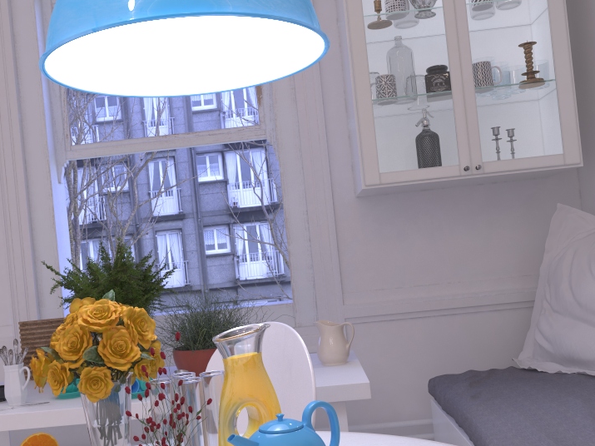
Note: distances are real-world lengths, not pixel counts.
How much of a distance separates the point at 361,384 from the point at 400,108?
1137 millimetres

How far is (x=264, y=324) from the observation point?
4.18 feet

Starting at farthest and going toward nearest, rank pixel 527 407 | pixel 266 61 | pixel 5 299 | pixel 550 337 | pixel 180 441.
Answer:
pixel 5 299
pixel 550 337
pixel 527 407
pixel 266 61
pixel 180 441

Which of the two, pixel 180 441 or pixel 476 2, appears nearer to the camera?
pixel 180 441

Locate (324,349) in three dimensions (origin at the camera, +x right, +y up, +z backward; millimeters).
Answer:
(95, -436, -2543)

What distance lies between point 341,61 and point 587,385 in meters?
1.64

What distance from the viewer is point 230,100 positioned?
133 inches

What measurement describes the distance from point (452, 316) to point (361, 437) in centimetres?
177

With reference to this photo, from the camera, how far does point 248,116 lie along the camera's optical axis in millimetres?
3374

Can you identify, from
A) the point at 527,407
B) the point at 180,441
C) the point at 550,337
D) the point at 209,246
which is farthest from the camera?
the point at 209,246

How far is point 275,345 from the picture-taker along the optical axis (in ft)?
6.25

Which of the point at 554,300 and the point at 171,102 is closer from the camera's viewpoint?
the point at 554,300

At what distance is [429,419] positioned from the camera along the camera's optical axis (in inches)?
122

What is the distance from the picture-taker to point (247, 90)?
3380 mm

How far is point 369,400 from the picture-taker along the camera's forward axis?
317 cm

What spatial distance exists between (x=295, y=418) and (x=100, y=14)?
1.07m

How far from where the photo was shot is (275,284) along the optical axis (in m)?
6.53

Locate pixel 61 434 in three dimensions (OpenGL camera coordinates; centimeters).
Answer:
(-104, -93, -317)

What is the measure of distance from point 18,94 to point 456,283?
6.89 ft

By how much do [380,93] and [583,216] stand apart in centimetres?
94

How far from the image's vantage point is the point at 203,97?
11.1 ft

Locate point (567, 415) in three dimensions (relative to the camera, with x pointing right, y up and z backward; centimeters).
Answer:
(76, -54, -210)

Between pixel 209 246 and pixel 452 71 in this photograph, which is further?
pixel 209 246
